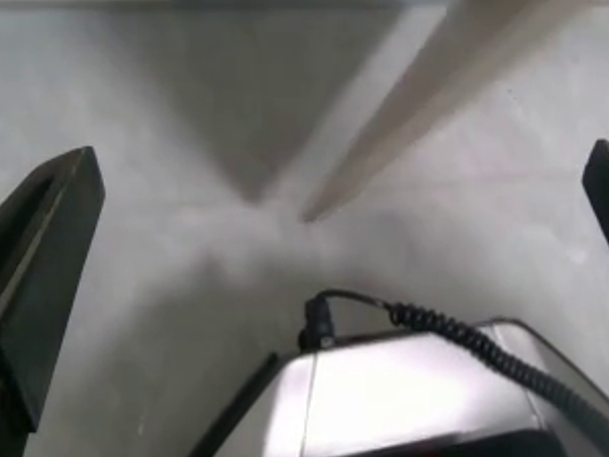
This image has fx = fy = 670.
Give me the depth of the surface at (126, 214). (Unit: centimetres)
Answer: approximately 81.0 centimetres
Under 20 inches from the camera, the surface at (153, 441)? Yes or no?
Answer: no
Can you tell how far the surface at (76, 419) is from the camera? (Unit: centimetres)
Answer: approximately 75.2 centimetres
